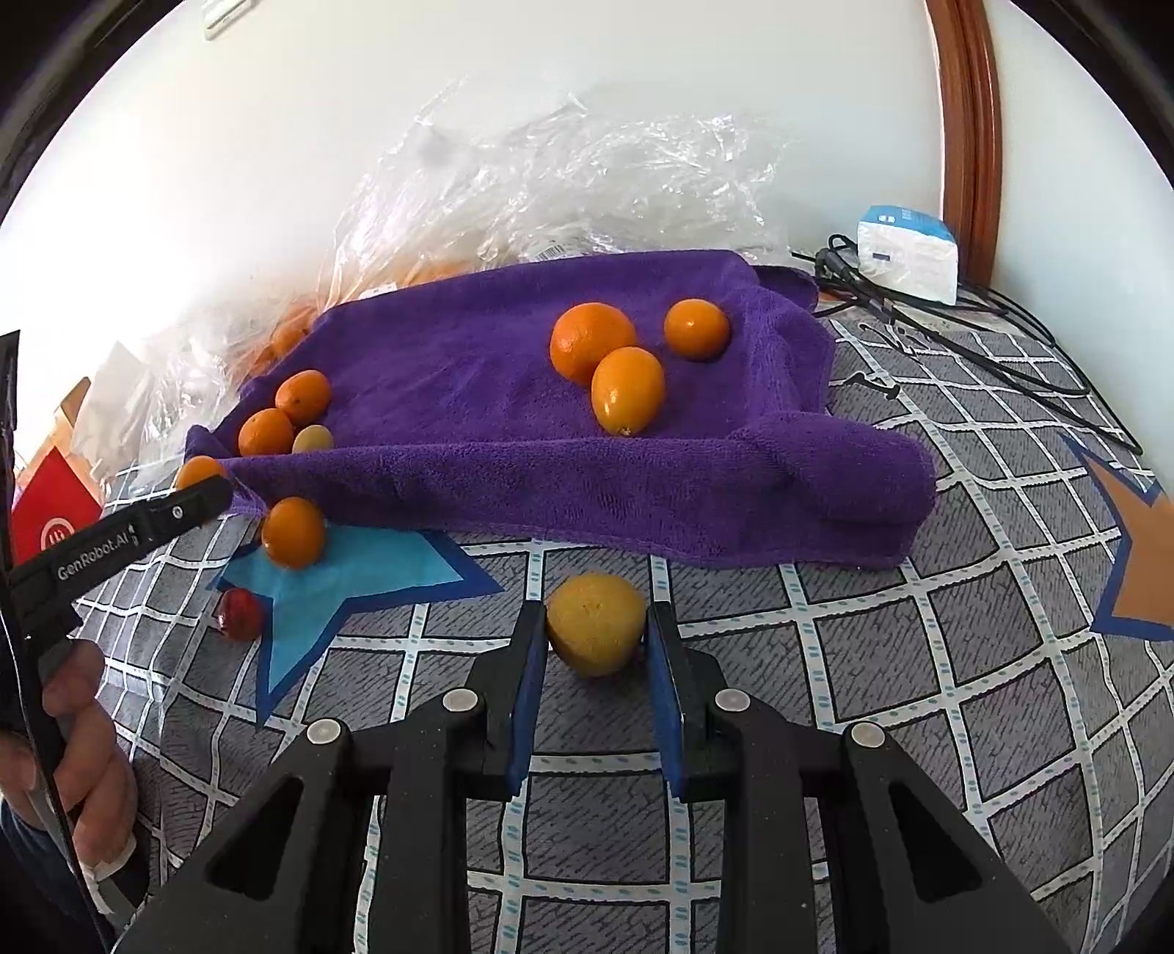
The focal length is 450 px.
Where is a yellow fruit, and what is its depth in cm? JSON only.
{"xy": [629, 379], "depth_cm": 17.9}
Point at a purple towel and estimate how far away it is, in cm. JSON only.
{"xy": [454, 422], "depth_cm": 22.3}
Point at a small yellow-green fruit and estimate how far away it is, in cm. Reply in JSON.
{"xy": [312, 439], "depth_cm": 20.8}
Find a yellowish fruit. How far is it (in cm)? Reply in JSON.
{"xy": [596, 610], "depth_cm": 10.9}
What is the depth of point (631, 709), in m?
0.117
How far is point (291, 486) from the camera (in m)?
0.177
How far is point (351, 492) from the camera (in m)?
0.172
